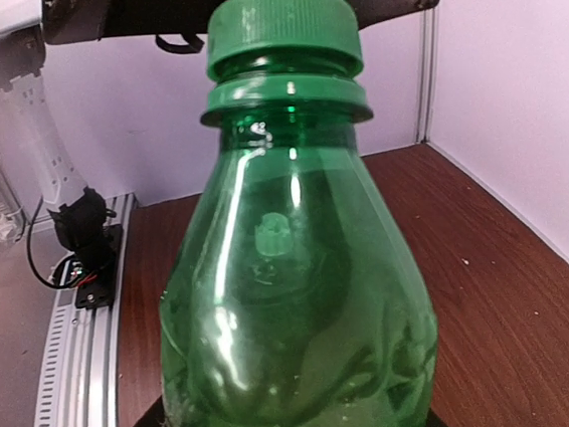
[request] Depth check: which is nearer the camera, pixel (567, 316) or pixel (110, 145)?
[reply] pixel (567, 316)
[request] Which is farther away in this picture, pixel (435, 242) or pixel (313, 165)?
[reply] pixel (435, 242)
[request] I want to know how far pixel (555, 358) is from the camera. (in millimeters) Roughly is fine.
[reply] 318
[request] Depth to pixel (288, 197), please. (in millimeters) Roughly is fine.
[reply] 59
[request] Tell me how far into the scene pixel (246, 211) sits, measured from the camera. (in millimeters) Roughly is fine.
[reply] 59
